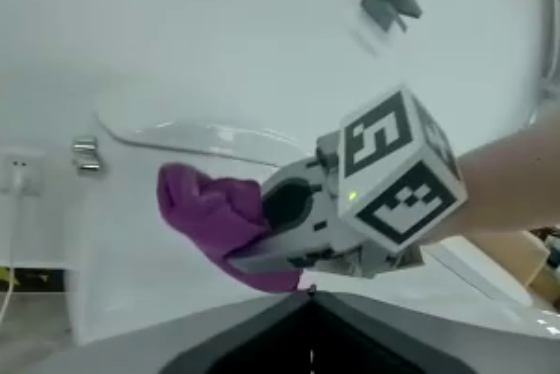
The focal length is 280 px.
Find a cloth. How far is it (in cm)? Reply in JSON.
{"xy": [218, 213], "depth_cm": 20.0}
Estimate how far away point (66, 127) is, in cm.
43.0
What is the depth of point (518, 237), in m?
1.05
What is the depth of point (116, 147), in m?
0.26
